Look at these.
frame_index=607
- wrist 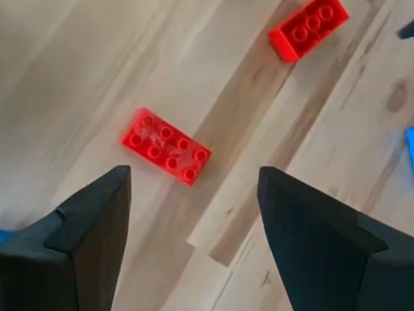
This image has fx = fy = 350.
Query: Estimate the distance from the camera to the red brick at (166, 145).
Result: about 26.6 centimeters
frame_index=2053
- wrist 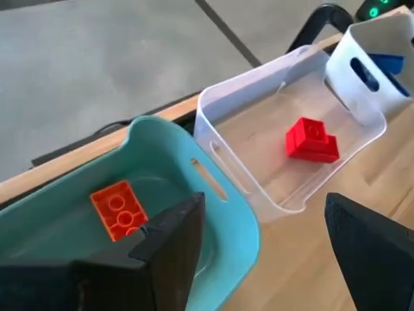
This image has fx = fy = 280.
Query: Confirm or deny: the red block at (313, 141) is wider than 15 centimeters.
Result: no
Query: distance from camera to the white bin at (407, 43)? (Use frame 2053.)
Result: about 48.9 centimeters
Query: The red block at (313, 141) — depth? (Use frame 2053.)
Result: about 31.6 centimeters
